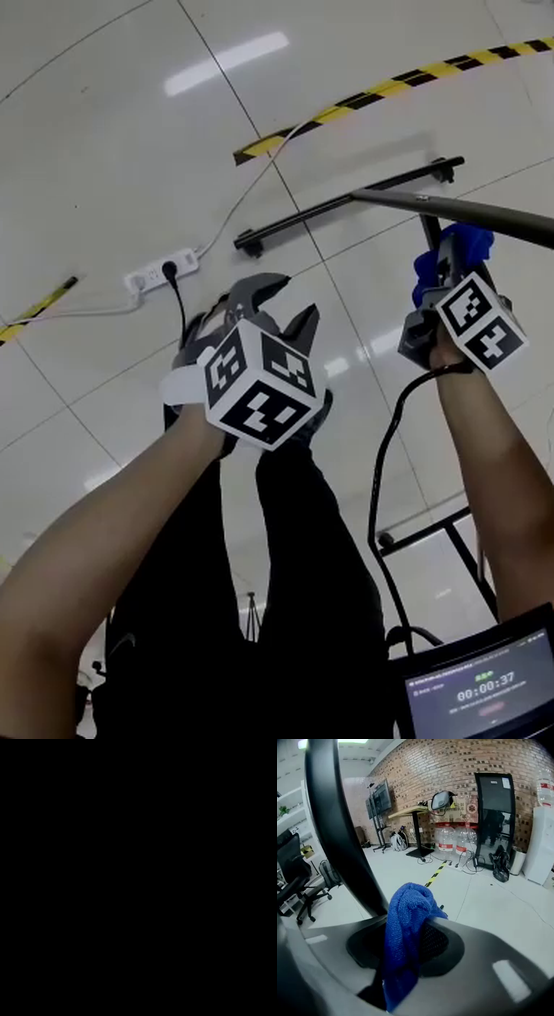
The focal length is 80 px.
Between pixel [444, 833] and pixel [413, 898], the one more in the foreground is pixel [413, 898].
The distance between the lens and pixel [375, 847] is 238.5 cm.
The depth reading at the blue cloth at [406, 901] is 8.5 cm.
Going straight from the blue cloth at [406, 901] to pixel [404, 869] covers 92.4 cm.
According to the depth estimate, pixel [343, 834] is 5.8 cm from the camera.
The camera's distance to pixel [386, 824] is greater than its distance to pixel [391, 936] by 171.8 cm.
